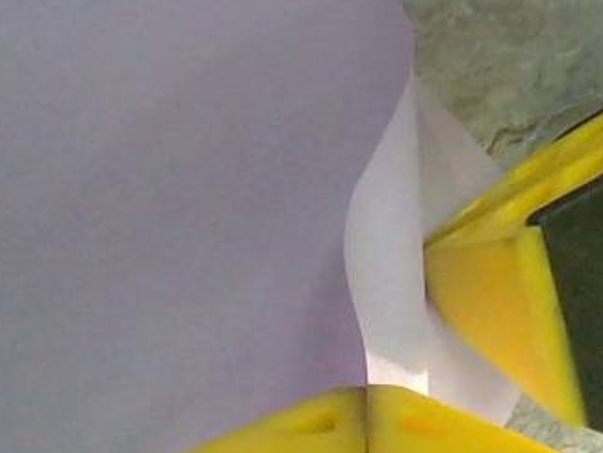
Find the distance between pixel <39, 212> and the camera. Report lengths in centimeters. 11.3 cm
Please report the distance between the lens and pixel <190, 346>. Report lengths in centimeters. 12.4 cm
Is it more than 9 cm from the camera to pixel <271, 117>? yes
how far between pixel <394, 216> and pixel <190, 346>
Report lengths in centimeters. 4.6 cm
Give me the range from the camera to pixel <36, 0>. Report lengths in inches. 4.4 in
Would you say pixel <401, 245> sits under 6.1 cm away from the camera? no
